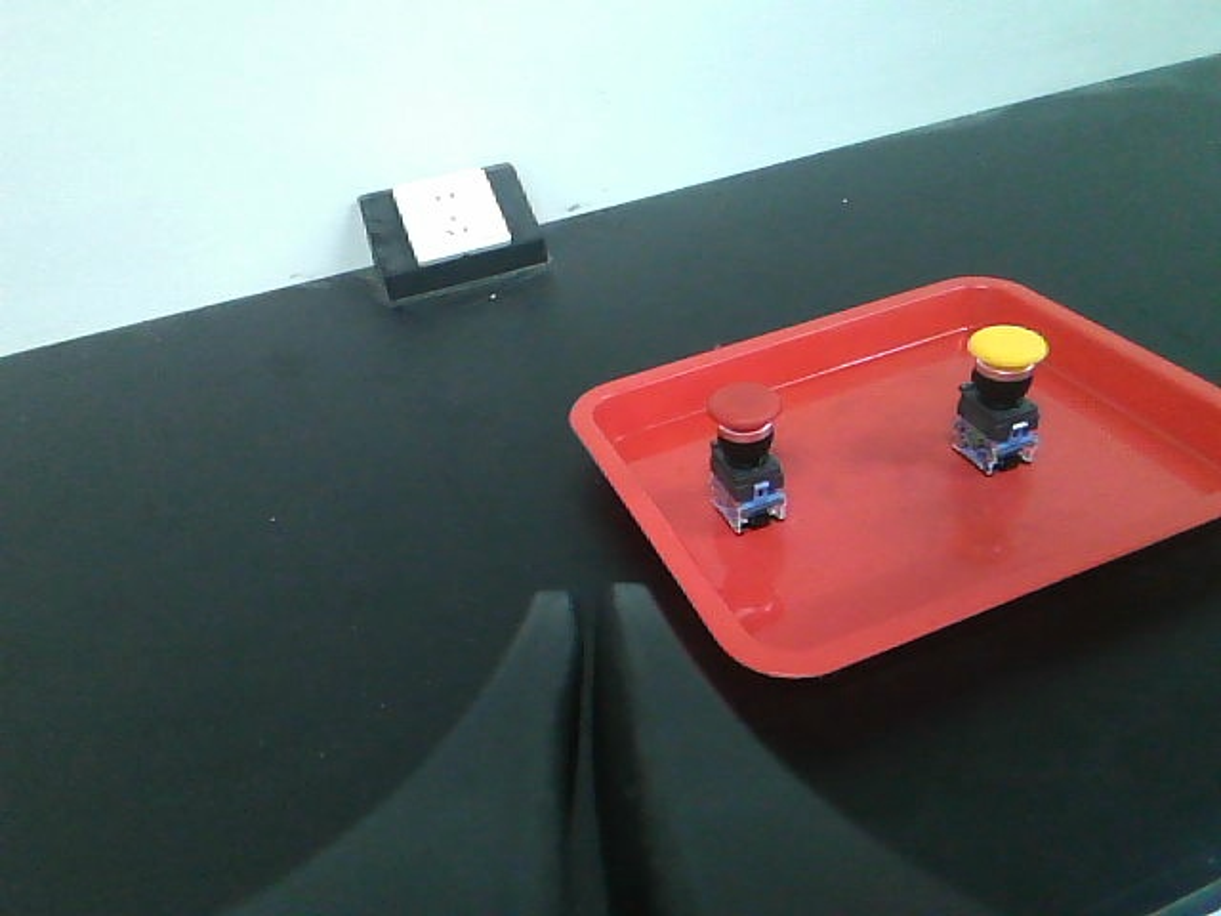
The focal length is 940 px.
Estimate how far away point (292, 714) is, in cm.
45.3
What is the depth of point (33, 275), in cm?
80.1
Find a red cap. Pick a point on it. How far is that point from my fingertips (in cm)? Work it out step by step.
Where the fingertips would meet: pixel (593, 651), depth ≈ 12.0 cm
Red cap: pixel (745, 409), depth ≈ 48.4 cm
Ahead = object depth - fingertip depth = 48.4 - 12.0 = 36.4 cm
Right of the fingertips ≈ 7.8 cm
Down from the fingertips ≈ -3.4 cm
Straight-line distance = √(ahead² + right² + down²) = √(36.4² + 7.8² + (-3.4)²) = 37.4 cm
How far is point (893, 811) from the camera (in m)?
0.377
